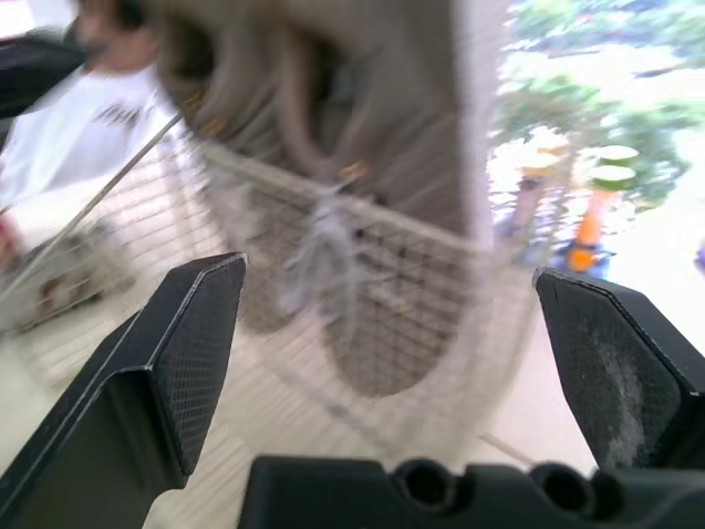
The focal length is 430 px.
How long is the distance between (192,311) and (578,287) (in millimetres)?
73

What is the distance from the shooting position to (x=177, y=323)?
0.066 metres

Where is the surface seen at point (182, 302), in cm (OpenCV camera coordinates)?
(-2.8, 0.6, 7.0)

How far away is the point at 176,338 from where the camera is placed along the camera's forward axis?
0.066 m

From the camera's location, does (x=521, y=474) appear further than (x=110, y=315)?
No

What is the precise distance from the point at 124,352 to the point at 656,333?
0.081 m

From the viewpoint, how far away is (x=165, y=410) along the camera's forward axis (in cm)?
6.2

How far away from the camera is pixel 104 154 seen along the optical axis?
839 mm

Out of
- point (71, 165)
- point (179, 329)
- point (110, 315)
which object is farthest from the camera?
point (71, 165)

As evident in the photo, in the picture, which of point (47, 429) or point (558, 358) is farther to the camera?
point (558, 358)

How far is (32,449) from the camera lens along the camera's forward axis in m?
0.054

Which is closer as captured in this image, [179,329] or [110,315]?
[179,329]

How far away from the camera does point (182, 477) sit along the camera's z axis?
0.069 m

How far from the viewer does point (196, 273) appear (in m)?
0.079

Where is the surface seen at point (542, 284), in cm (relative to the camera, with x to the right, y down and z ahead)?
(4.4, 0.5, 10.1)

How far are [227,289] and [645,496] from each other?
0.076 m

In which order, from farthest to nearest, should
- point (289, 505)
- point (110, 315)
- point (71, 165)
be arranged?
point (71, 165) > point (110, 315) > point (289, 505)

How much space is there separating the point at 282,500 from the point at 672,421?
0.055 metres

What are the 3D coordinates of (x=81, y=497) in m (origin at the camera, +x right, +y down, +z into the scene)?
(-0.036, 0.031, 0.057)

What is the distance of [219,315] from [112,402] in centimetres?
2.8

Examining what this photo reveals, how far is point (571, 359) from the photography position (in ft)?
0.282

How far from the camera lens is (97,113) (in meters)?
0.845

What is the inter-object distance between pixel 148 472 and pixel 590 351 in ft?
0.256
